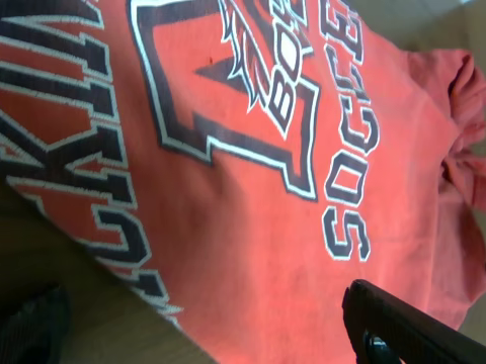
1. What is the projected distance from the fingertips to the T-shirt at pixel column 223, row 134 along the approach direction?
6.3 cm along the approach axis.
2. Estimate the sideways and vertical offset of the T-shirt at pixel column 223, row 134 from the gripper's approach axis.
Go 0.8 cm to the right and 2.9 cm up.
